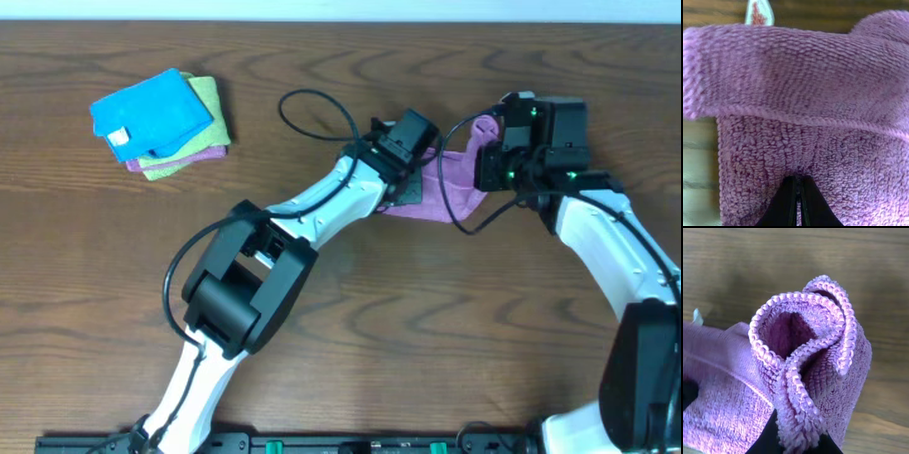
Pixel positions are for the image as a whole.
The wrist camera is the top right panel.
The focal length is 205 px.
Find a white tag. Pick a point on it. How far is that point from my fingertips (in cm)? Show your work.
Where the fingertips would meet: at (793, 185), depth ~ 9.5 cm
White tag: at (759, 11), depth ~ 8.4 cm
Forward = object depth - fingertip depth = 8.4 - 9.5 = -1.1 cm
Right of the fingertips ~ -1.4 cm
Down from the fingertips ~ -7.6 cm
Straight-line distance = sqrt(forward**2 + right**2 + down**2) = sqrt((-1.1)**2 + (-1.4)**2 + (-7.6)**2) = 7.8 cm
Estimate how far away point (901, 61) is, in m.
0.084
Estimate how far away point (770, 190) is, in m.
0.077
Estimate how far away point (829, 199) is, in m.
0.092
